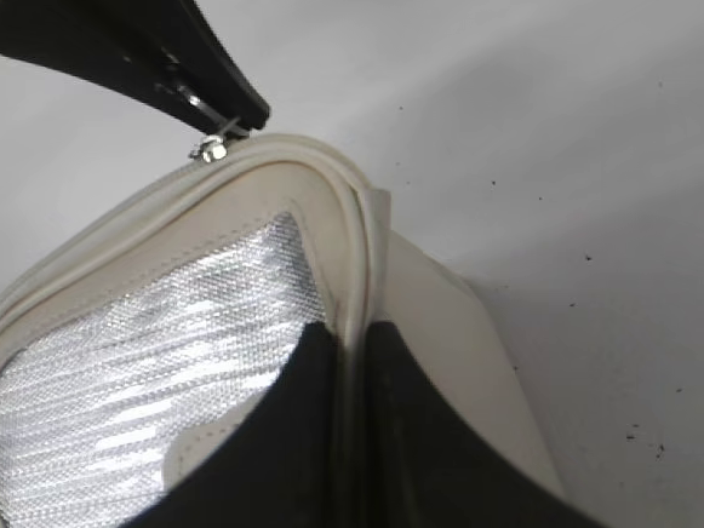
Q: How far does the surface at column 401, row 504 lie from the point of view of this shot in cm?
A: 6.4 cm.
Q: How far back from the lens is the surface at column 629, row 167 in cm?
A: 23.6 cm.
Q: How far is the surface at column 624, row 302 from where the picture was taken in cm?
A: 22.6 cm.
Q: Please determine how far apart the surface at column 464, row 132 and the surface at column 29, row 164 are. In cm, please.
A: 31.9 cm.
Q: When you look at this picture and think about how far things are from the camera, which would you say is nearer, the surface at column 29, row 164 or the surface at column 573, row 332?
A: The surface at column 573, row 332.
